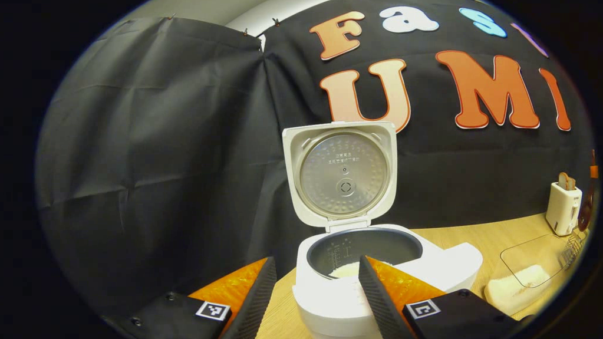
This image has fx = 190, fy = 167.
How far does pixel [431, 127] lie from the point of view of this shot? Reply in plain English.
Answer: Somewhere near 448 millimetres.
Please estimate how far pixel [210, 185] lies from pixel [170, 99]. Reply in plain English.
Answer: That's roughly 385 millimetres.
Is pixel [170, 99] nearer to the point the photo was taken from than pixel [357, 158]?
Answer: no
